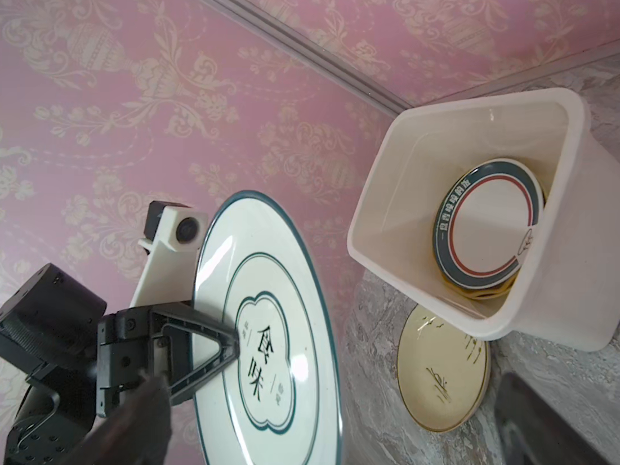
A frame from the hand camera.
Distance from the fingertips to the white plate @ (268, 414): 15 cm.
The white plastic bin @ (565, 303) is located 34 cm from the end effector's fingertips.
